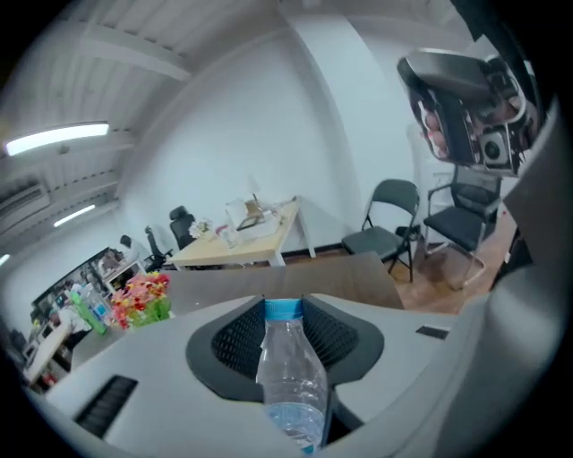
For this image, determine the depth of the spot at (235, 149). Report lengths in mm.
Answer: 1449 millimeters
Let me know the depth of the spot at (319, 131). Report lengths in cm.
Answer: 120.5 centimeters
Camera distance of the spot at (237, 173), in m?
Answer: 1.572 meters
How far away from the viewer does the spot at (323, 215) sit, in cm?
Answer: 155.8 centimeters
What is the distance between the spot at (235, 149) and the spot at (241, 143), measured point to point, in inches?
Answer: 4.0 inches
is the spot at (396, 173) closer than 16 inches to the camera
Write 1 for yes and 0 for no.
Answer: 0
